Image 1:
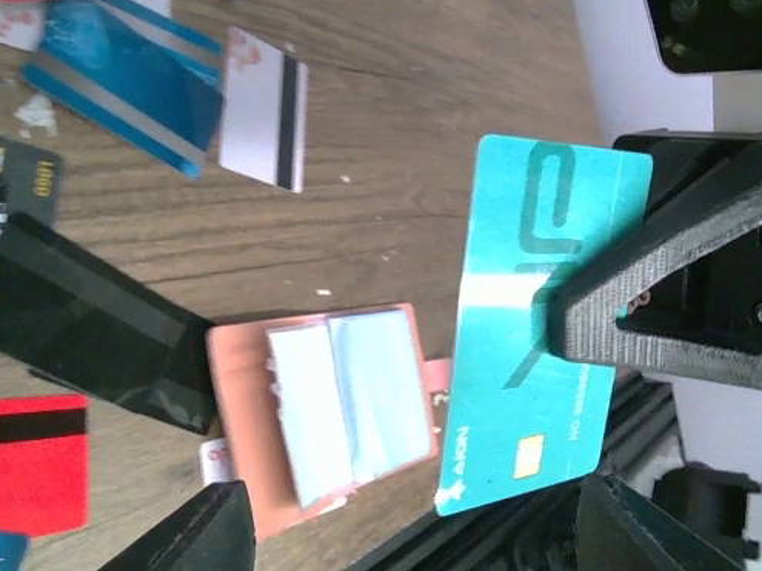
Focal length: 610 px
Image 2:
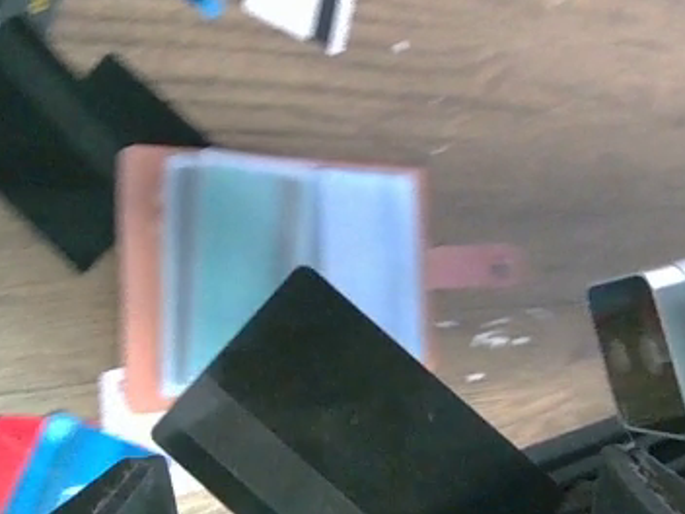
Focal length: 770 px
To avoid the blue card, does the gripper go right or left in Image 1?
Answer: left
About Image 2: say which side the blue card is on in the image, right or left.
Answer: left
